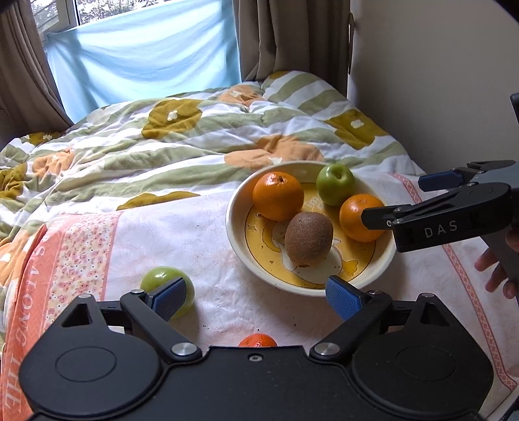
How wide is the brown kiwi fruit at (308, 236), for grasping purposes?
Approximately 4.9 cm
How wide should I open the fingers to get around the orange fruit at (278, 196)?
Approximately 5.9 cm
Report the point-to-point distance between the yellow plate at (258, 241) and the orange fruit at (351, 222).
Approximately 10.8 cm
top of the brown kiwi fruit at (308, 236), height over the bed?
Approximately 4.9 cm
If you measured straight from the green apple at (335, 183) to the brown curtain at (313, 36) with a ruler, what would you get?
Approximately 118.0 cm
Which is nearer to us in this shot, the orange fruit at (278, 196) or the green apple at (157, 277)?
The green apple
